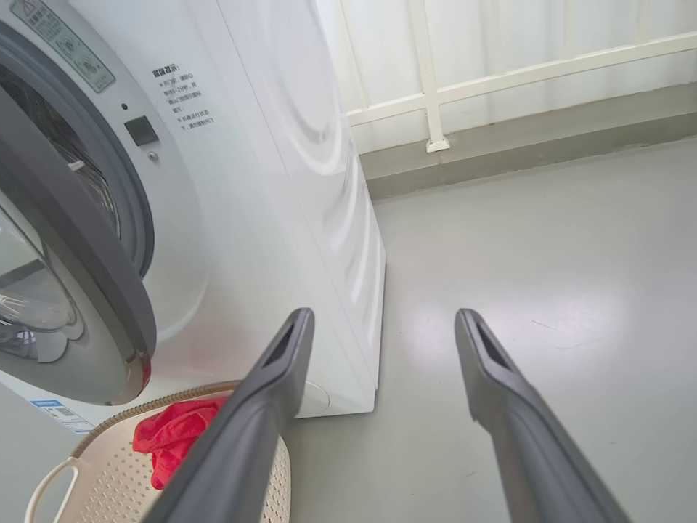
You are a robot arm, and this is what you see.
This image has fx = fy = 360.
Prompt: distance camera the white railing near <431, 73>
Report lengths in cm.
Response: 111.0

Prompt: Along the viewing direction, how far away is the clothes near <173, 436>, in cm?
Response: 43.3

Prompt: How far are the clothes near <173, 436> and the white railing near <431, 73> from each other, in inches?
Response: 44.7

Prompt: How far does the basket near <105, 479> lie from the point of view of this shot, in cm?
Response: 50.8

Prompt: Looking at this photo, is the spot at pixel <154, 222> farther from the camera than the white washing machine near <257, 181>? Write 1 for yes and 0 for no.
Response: 1

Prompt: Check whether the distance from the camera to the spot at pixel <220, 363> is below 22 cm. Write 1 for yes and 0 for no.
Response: 0

